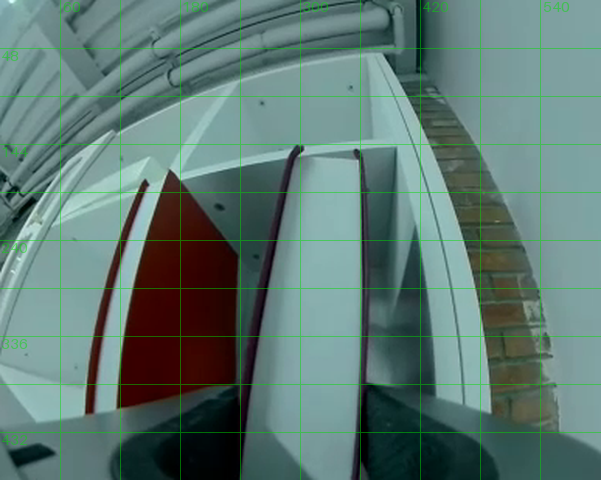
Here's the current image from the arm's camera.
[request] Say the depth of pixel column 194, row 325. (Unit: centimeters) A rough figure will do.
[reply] 21
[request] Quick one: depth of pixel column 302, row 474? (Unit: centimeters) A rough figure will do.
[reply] 6
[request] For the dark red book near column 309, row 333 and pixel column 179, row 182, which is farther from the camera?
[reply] pixel column 179, row 182
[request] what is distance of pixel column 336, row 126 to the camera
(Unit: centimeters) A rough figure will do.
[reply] 52
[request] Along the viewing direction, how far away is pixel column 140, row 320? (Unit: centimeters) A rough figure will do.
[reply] 14
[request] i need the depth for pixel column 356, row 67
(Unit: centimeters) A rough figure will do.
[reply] 41
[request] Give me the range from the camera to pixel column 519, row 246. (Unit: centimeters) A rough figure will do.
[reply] 42
